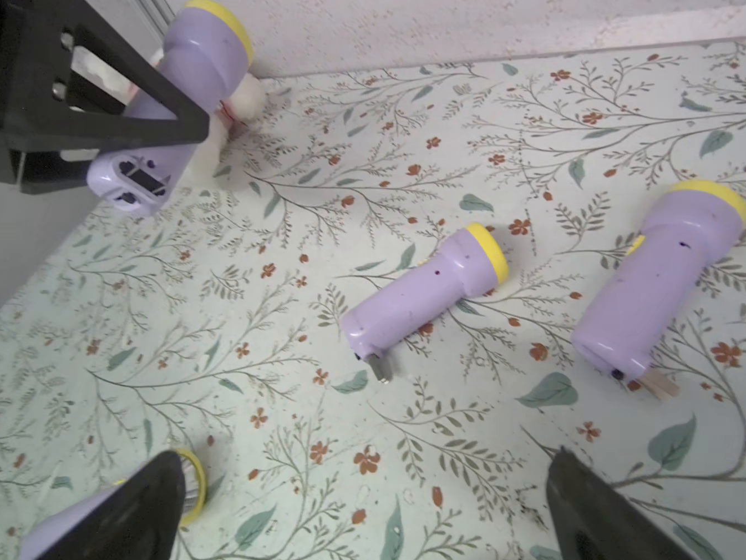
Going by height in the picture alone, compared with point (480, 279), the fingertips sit lower.
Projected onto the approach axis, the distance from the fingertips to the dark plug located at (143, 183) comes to 11.3 centimeters.
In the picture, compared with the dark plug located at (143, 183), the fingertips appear lower.
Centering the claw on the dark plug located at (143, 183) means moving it 10.9 centimeters to the left and 4.0 centimeters up.
